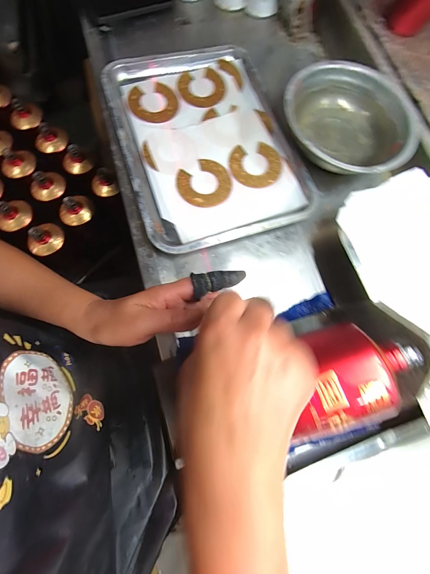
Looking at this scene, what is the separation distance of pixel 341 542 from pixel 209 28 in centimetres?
98.3

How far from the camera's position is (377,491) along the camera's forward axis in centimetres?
46.3

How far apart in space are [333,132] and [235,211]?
232 mm

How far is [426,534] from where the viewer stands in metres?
0.41

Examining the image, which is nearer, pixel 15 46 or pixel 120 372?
pixel 120 372

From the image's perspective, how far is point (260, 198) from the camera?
0.37 m

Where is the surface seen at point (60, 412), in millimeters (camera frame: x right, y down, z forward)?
(-149, 119, 238)

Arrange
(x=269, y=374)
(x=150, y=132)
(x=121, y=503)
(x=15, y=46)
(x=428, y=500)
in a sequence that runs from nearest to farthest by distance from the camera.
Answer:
1. (x=269, y=374)
2. (x=121, y=503)
3. (x=150, y=132)
4. (x=428, y=500)
5. (x=15, y=46)

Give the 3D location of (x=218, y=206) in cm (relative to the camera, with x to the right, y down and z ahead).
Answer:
(0.5, -12.1, 35.6)

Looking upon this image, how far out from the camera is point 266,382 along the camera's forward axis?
5.65 inches

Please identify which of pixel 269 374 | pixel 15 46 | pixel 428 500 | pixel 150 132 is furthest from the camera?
pixel 15 46

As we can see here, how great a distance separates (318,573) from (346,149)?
2.234 ft

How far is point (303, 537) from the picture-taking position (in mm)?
464

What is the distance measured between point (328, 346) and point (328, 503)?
17.02 inches

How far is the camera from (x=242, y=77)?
403 millimetres

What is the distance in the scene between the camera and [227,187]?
14.36 inches

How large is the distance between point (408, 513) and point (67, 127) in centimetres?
181.1

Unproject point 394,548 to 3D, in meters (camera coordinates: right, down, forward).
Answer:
(0.270, 0.392, 0.413)

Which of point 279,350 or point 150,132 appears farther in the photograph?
point 150,132

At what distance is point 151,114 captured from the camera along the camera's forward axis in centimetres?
37.5

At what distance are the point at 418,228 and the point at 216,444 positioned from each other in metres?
0.39

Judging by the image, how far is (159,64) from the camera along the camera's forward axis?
0.38m

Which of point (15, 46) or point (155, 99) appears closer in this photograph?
point (155, 99)
